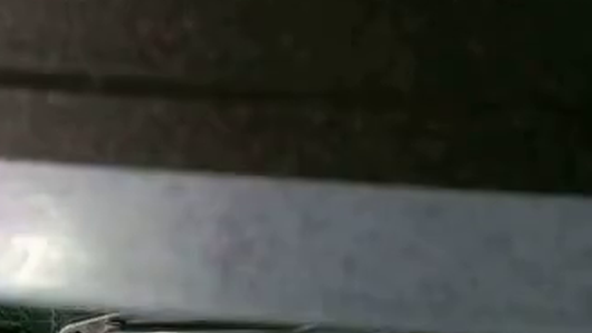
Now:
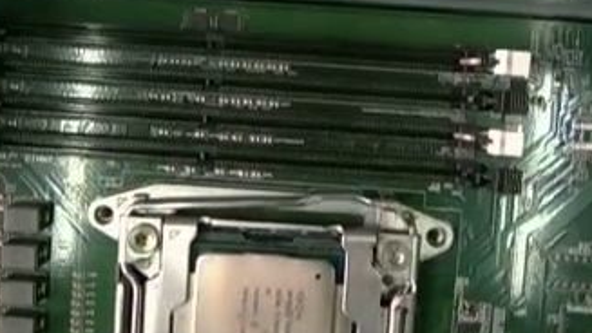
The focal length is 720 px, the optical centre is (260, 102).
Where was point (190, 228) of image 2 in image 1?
out of view
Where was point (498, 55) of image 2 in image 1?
hidden
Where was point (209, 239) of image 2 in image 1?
out of view
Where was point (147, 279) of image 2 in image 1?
out of view
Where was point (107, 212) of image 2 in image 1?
out of view
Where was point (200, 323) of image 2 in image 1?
out of view
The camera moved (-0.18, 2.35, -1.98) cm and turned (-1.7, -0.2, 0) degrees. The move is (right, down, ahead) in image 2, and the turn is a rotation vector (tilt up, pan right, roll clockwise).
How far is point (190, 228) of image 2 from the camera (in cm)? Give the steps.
In image 1: out of view, so can't triangulate
Depth by eye ≈ 19.6 cm
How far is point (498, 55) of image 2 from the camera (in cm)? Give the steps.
In image 1: hidden, so can't triangulate
Depth by eye ≈ 18.3 cm
